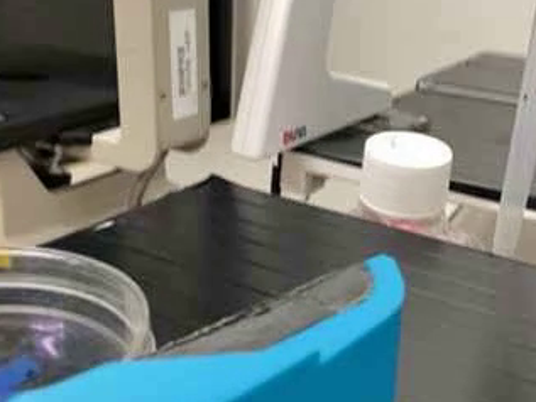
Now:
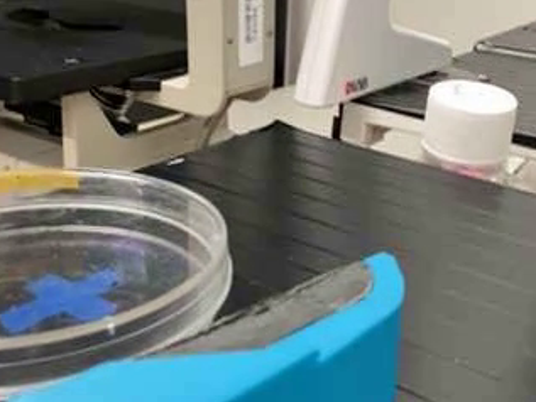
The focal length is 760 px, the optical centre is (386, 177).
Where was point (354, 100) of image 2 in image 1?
[293, 149]
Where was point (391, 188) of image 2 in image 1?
[328, 247]
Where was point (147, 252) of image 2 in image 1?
[65, 334]
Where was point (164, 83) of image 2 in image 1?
[96, 137]
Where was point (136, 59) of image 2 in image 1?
[65, 114]
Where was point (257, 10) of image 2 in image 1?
[191, 64]
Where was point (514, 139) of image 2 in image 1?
[451, 187]
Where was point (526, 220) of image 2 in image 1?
[463, 278]
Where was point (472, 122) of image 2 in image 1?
[409, 176]
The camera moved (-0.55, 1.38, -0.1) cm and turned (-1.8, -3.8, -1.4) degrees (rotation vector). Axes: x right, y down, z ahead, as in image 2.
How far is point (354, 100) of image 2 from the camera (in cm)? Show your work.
In image 1: (293, 149)
Lens distortion: small
With the camera's turn undone = (293, 149) rotated by (1.8, 3.8, 1.4) degrees = (345, 124)
Parallax in y = 124 - 100 = 24 px
Pixels from centre = 124 - 177 = -53 px
Depth = (focal length * move down - pixels from centre * move ahead) / parallax = (760 * 1.38 - (-53) * (-0.1)) / 24 = (1048.8 - 5.3) / 24 = 1043.5 / 24 = 43.5 cm
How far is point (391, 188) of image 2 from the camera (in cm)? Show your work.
In image 1: (328, 247)
Lens distortion: small
With the camera's turn undone = (328, 247) rotated by (1.8, 3.8, 1.4) degrees = (377, 222)
Parallax in y = 222 - 188 = 34 px
Pixels from centre = 222 - 177 = 45 px
Depth = (focal length * move down - pixels from centre * move ahead) / parallax = (760 * 1.38 - 45 * (-0.1)) / 34 = (1048.8 - (-4.5)) / 34 = 1053.3 / 34 = 31.0 cm
